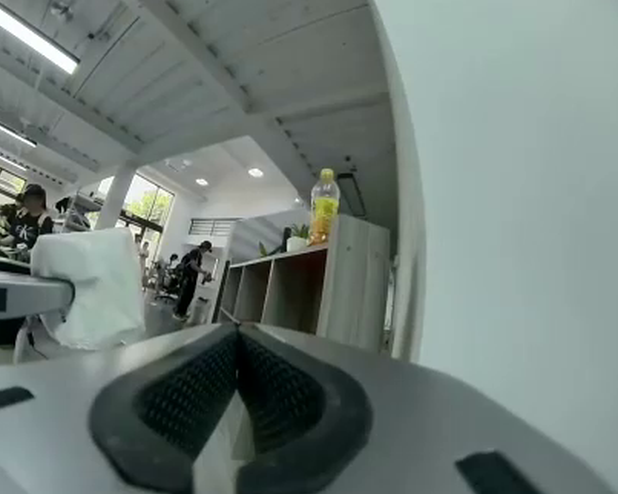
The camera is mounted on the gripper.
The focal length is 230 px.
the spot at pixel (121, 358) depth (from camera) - 61 mm
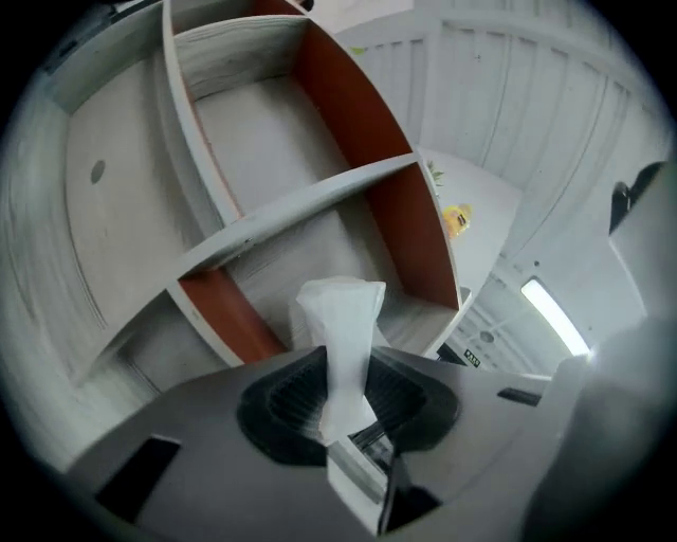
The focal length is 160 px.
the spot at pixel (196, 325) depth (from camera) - 90 mm
